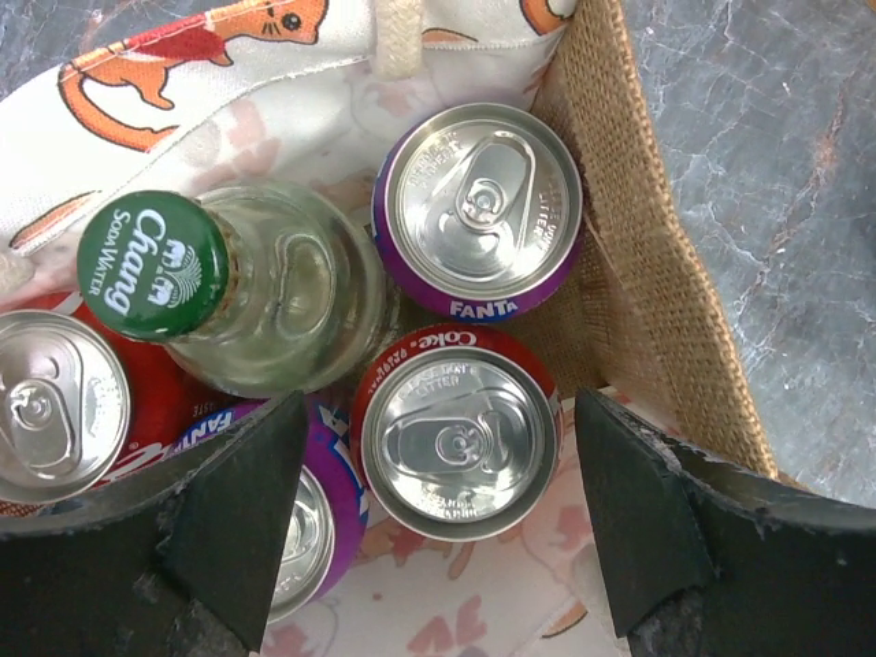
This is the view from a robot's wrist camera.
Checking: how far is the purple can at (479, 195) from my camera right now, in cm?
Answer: 14.5
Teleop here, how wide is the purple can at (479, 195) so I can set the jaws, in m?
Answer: 0.058
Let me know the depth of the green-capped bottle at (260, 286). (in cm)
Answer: 11.4
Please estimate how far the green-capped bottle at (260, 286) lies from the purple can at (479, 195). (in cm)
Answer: 6.4
